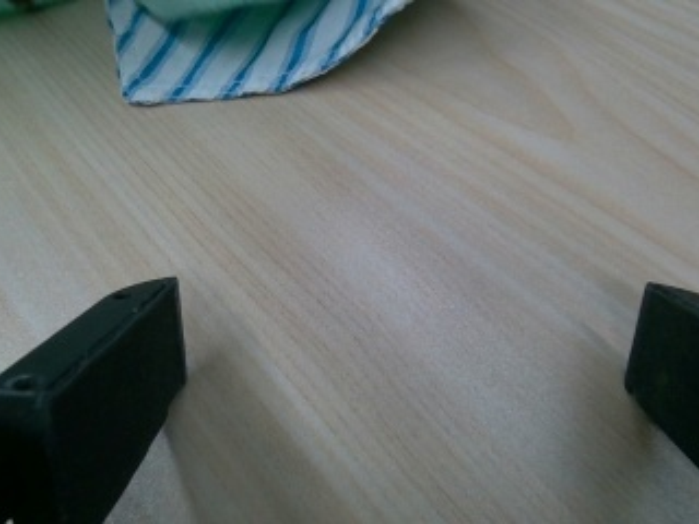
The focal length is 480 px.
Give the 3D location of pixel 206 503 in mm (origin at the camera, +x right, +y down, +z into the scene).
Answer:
(-27, 45, 89)

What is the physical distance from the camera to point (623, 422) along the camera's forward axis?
9.4 cm

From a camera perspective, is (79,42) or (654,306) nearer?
(654,306)

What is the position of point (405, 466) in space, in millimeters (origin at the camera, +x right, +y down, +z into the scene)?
(11, 39, 91)

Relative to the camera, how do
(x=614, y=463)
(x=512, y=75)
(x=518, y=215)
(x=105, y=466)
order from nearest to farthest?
(x=105, y=466)
(x=614, y=463)
(x=518, y=215)
(x=512, y=75)

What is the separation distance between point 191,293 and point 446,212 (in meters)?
0.064

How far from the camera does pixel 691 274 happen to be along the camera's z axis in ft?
0.355

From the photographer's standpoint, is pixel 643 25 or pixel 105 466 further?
pixel 643 25

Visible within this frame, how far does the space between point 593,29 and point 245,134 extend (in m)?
0.113

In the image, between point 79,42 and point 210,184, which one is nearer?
point 210,184

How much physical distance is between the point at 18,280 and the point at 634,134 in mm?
161

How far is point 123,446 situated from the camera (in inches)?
2.61

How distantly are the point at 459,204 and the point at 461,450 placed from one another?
58mm

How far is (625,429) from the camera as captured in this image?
0.306 ft

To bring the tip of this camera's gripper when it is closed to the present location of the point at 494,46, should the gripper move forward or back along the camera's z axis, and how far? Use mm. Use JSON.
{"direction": "forward", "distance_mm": 32}

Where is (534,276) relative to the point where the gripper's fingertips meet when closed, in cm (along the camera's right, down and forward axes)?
(3.2, -0.3, -0.3)

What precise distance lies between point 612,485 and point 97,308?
9.6 centimetres

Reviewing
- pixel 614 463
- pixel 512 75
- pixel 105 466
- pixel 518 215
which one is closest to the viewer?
pixel 105 466

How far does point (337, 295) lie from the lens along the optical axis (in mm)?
107

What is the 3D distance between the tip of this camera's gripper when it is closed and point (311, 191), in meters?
0.033

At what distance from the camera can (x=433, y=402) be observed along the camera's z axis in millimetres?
96

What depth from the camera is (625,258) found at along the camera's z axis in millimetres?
110

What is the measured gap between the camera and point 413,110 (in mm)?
133

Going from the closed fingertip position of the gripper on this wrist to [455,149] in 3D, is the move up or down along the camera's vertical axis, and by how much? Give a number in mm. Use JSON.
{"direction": "up", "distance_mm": 36}

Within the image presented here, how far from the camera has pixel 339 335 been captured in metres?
0.103

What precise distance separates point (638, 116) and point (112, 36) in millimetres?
159

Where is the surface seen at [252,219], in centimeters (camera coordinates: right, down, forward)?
(-2.4, -1.0, 11.7)
